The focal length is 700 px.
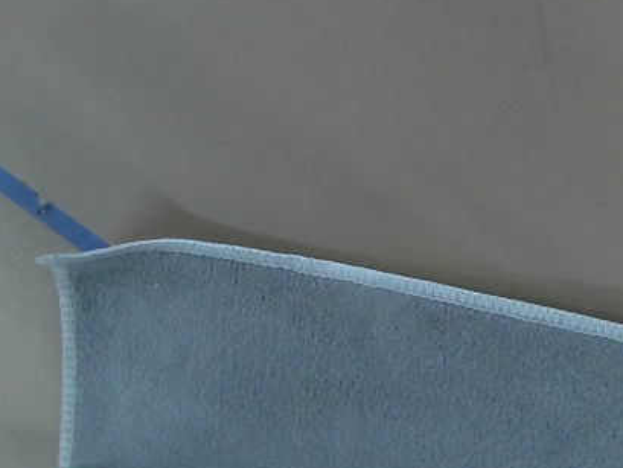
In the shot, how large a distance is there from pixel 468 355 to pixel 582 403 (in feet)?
0.133

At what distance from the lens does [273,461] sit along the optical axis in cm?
27.7

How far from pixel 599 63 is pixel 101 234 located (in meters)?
0.194

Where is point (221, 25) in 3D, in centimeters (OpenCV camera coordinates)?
(-3.2, -7.3, 24.5)

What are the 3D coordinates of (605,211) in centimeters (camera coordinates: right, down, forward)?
(9.6, -0.7, 22.7)

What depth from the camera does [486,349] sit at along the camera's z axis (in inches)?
9.55

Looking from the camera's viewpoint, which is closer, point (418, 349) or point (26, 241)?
point (418, 349)

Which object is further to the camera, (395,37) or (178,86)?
(178,86)

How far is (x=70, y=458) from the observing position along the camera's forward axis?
12.15 inches

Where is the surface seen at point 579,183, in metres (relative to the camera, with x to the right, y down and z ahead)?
(0.088, -0.016, 0.227)

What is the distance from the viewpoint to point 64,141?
27.6 cm

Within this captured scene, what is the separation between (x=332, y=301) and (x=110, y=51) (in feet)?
0.404

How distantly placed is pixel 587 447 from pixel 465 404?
0.141ft

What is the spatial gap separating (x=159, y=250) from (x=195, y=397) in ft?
0.195

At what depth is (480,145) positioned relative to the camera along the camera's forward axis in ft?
0.763

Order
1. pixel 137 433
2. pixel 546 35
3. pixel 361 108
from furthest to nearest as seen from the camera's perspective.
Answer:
pixel 137 433 > pixel 361 108 > pixel 546 35

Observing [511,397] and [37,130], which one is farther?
[37,130]

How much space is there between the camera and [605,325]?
0.230 metres

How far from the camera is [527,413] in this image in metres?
0.242

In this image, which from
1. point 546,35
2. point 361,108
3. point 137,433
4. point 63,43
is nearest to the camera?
point 546,35

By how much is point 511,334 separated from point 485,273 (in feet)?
0.073

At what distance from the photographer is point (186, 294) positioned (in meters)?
0.270

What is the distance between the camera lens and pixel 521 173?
23.1cm
